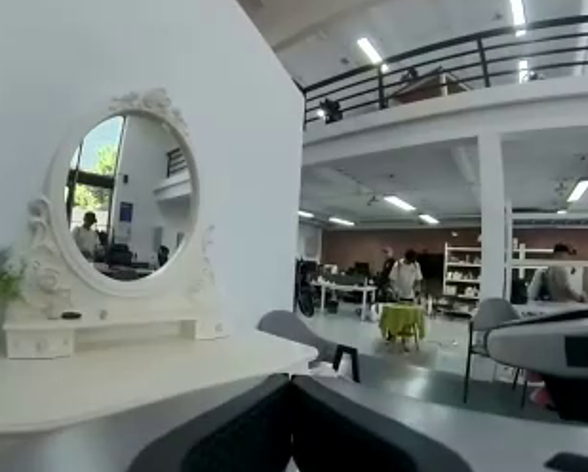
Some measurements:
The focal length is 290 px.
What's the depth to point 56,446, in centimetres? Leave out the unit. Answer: 33.7
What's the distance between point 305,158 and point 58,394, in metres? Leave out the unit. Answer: 3.606
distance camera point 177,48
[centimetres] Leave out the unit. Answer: 93.4
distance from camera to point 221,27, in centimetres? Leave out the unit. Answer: 109.6
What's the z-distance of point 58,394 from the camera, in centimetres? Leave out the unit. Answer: 42.3
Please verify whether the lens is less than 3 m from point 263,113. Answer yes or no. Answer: yes
